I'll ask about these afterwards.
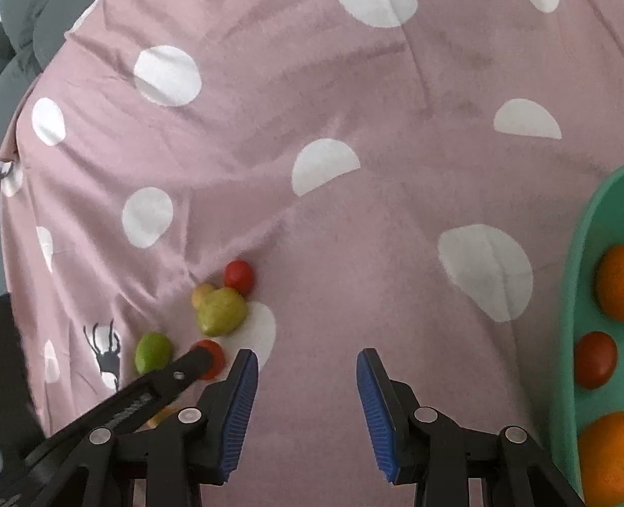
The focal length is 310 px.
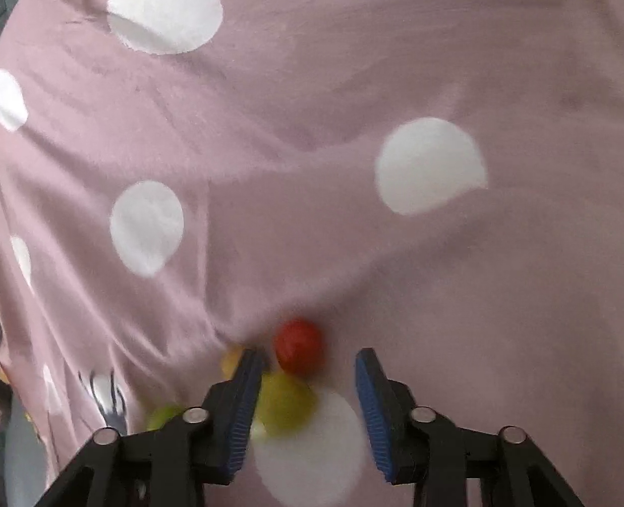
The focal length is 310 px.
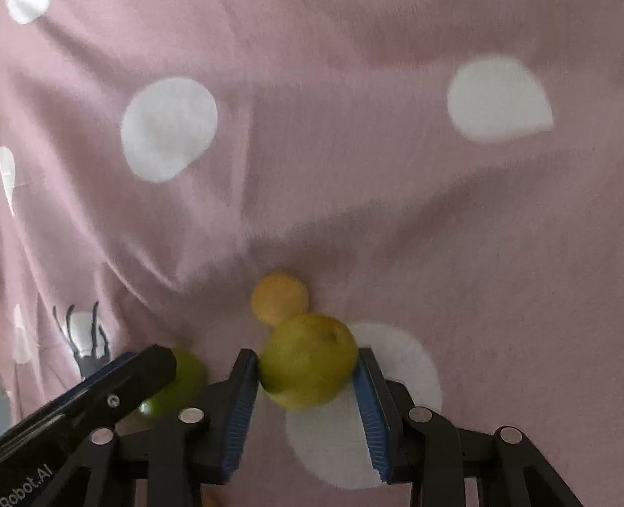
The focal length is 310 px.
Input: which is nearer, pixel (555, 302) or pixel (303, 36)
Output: pixel (555, 302)
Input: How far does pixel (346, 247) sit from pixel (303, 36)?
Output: 124 mm
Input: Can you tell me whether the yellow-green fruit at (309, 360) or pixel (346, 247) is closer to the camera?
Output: the yellow-green fruit at (309, 360)
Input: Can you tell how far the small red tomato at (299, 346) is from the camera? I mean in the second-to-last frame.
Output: 151 mm
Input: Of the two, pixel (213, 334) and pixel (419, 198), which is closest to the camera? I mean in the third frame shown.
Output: pixel (419, 198)
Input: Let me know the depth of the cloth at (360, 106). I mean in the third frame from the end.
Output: 261 mm
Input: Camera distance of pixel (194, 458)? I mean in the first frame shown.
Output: 60 mm
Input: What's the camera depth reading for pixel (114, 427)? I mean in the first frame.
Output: 91 mm
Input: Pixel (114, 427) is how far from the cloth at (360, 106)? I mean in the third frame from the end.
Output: 292 mm
